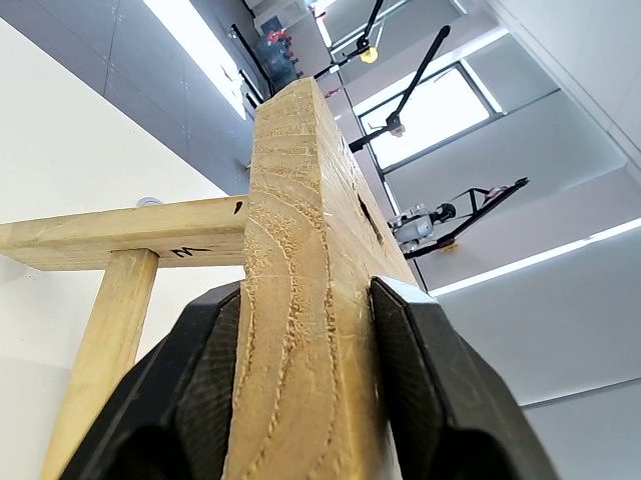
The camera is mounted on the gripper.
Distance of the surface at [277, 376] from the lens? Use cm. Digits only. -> 6.6
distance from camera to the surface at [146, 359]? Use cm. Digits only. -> 6.1
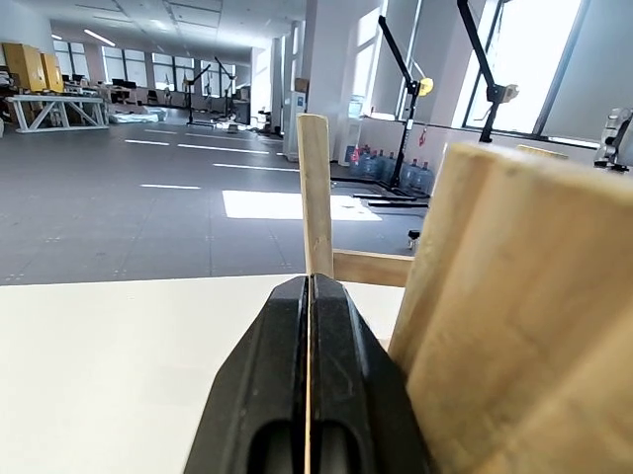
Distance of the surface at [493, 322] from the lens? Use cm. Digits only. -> 5.9
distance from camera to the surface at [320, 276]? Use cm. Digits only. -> 8.9
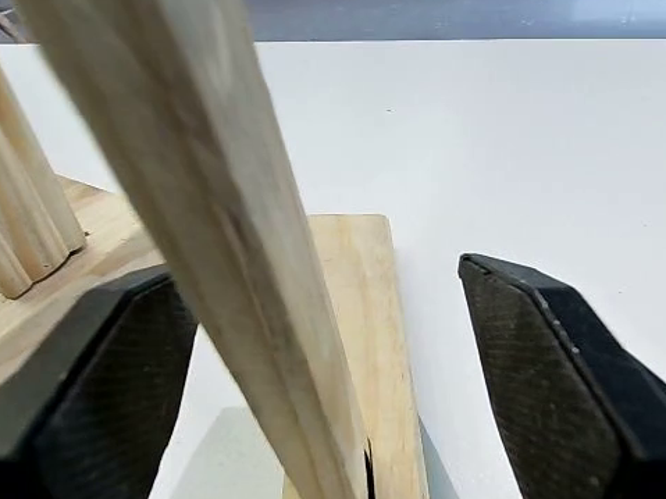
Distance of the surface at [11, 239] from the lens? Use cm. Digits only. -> 17.5
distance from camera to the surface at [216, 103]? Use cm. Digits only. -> 4.3
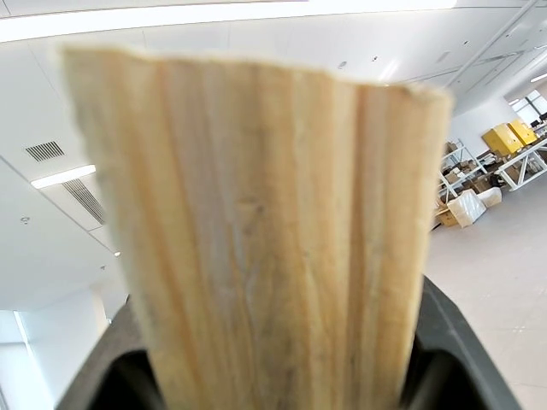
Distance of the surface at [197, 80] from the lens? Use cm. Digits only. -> 4.2
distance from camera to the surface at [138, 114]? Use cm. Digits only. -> 4.2
